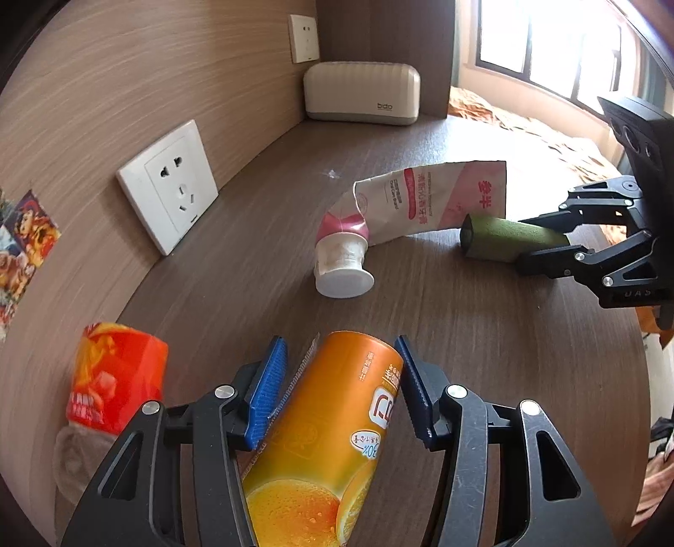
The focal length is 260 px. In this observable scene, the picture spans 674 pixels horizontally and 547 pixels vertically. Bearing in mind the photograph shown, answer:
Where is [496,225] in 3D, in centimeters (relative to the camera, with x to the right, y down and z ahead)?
(10.6, -3.8, 14.6)

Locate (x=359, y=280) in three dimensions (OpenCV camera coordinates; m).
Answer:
(0.012, -0.001, 0.134)

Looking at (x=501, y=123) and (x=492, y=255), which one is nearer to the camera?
(x=492, y=255)

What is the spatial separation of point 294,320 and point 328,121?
0.337 metres

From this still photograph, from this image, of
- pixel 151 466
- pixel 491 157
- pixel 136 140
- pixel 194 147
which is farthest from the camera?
pixel 491 157

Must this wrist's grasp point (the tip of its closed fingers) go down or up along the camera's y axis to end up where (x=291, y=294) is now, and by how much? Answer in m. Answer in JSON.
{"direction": "up", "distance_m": 0.027}

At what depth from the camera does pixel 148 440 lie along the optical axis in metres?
0.049

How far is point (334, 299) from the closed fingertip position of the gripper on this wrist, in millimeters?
31

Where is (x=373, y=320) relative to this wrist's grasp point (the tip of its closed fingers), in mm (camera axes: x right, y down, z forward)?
(20, -14, 9)

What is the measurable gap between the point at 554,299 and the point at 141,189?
304mm

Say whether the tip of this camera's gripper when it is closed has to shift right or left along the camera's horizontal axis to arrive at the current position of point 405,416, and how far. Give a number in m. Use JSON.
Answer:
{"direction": "right", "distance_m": 0.032}

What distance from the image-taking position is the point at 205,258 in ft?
0.582

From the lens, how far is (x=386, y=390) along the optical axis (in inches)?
3.31

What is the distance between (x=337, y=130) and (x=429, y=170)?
0.222 m

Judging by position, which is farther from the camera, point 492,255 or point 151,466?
point 492,255

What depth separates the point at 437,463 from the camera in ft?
0.295

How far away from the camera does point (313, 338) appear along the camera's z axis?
135mm

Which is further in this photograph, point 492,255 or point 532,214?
point 532,214

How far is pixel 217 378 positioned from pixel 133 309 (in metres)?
0.100

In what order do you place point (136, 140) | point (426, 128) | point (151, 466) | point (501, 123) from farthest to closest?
point (501, 123), point (426, 128), point (136, 140), point (151, 466)

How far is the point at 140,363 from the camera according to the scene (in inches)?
3.56

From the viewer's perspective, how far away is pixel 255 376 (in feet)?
0.287

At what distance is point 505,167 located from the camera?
14.1cm

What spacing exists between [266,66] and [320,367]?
1.086 ft

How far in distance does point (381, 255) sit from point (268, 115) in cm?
24.5

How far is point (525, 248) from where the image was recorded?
0.466ft

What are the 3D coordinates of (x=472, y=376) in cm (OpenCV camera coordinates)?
(7.0, 4.9, 11.4)
